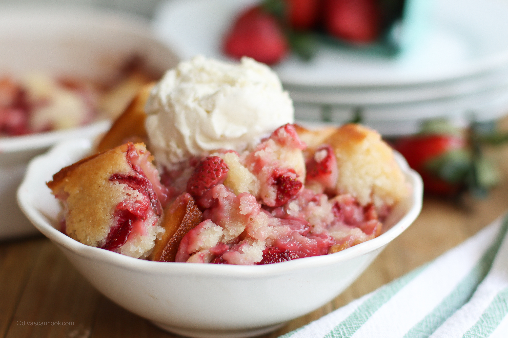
**Question:** Tell me if the piece of cake near (113, 200) would slide into a 10 cm opening without touching the sides. Write 1 for yes and 0 for no.
**Answer:** 1

**Question:** Let's figure out how wide the fresh strawberry near (431, 153) is. Measure in cm. Digits only.
**Answer:** 3.5

**Question:** How far is the fresh strawberry near (431, 153) from me, looking through this camera? Measure in cm. Digits only.
**Answer:** 35.5

